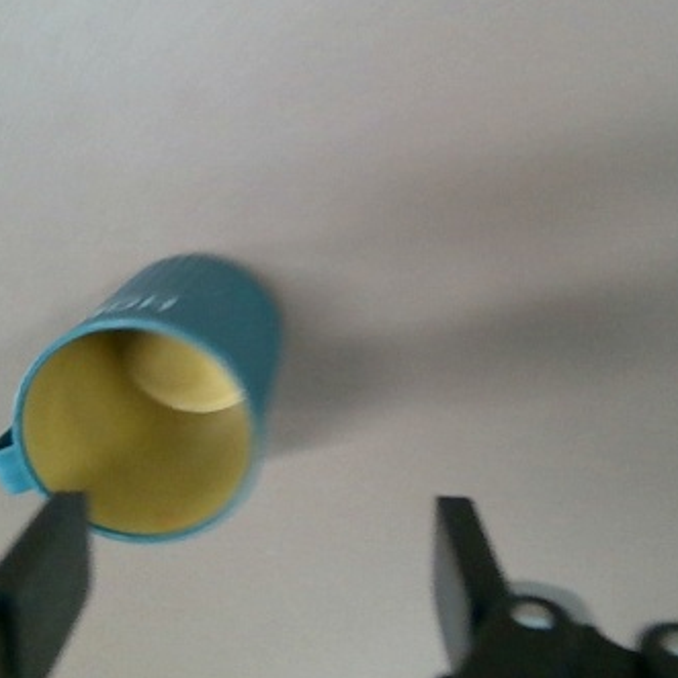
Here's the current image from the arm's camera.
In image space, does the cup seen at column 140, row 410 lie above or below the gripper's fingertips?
The cup seen at column 140, row 410 appears above the gripper's fingertips in the picture.
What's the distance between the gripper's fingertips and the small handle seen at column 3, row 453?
The fingertips are 17.0 centimeters from the small handle seen at column 3, row 453.
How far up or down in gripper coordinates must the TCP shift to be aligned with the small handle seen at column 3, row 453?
For the arm to point straight at the small handle seen at column 3, row 453, its up/down shift in the gripper frame is 3.5 centimeters down.
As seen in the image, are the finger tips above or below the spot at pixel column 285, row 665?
The finger tips appear above the spot at pixel column 285, row 665 in the image.
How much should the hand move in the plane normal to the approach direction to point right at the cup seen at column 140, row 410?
In the gripper's frame, pointing the fingers straight at the cup seen at column 140, row 410 calls for a shift of 6.7 centimeters left and 3.6 centimeters down.
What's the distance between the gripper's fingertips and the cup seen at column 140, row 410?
The fingertips are 19.6 centimeters from the cup seen at column 140, row 410.
